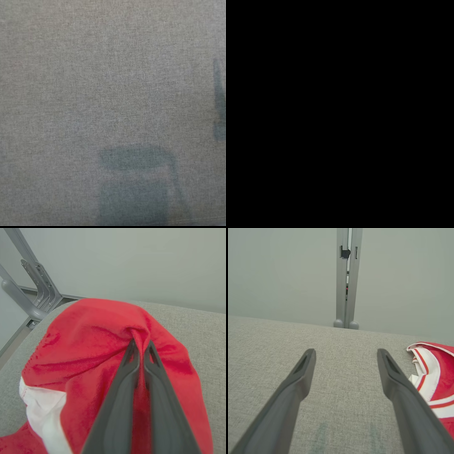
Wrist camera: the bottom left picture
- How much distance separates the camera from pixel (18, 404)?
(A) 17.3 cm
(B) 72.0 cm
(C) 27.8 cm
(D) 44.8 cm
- A
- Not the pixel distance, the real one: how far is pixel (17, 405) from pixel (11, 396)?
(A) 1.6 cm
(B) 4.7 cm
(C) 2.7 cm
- A
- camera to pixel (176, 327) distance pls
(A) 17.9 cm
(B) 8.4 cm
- A
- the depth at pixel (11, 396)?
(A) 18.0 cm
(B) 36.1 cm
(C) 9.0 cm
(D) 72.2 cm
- A
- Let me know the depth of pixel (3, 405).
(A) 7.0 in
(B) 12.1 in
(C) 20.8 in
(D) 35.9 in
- A
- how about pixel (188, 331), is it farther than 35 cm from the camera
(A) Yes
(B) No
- B
